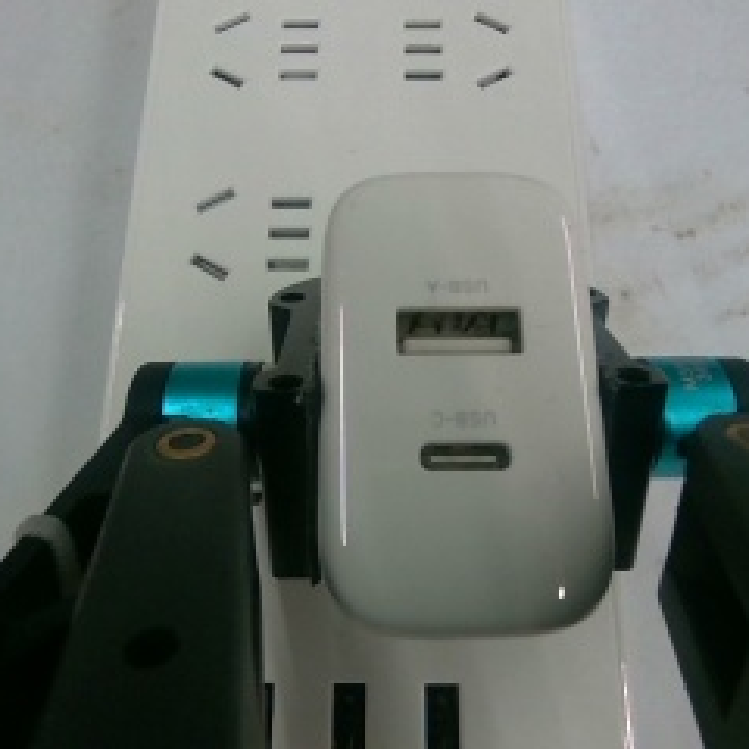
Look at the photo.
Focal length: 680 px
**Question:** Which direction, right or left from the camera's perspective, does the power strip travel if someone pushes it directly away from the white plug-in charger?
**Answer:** Left

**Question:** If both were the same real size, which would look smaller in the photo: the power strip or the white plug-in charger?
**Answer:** The power strip

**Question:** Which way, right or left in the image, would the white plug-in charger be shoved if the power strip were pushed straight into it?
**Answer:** Right

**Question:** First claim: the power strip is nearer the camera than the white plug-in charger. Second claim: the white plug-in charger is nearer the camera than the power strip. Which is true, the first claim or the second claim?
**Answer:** The second claim

